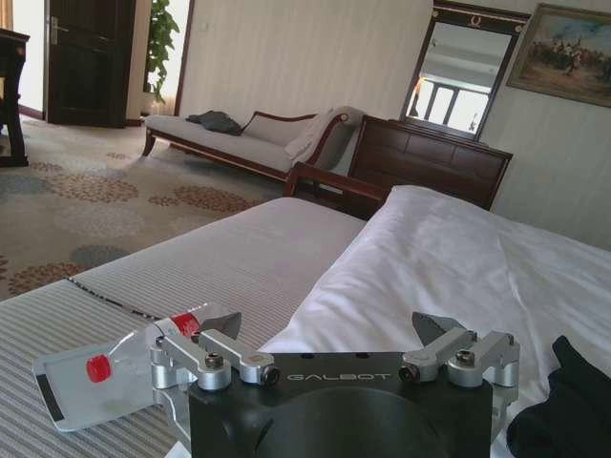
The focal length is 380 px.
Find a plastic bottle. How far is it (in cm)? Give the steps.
Location: (128, 358)
Edge pixels: (92, 382), (215, 304)
Size in pixels = √((215 - 92)² + (382 - 304)²) = 146 px
True size ≈ 20.2 cm
Distance from the camera = focal length × true size / size in pixels = 380 × 20.2 / 146 = 52.6 cm
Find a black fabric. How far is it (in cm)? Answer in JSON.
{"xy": [217, 121], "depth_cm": 343.6}
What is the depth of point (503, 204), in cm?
325.2
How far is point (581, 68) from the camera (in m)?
2.862
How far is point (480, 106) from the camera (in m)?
3.128
